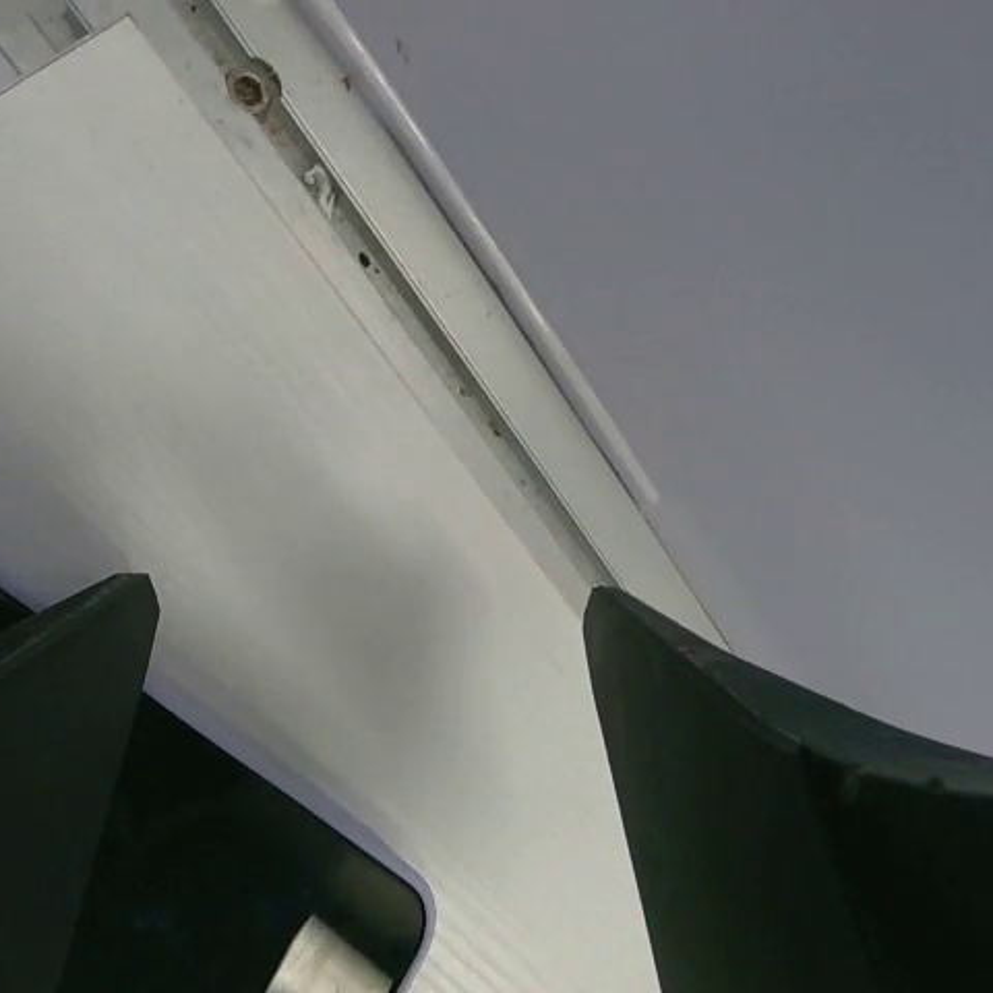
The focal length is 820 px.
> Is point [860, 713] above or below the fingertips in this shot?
below
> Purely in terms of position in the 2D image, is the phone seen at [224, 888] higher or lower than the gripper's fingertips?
lower
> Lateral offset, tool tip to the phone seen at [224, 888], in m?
0.029 left
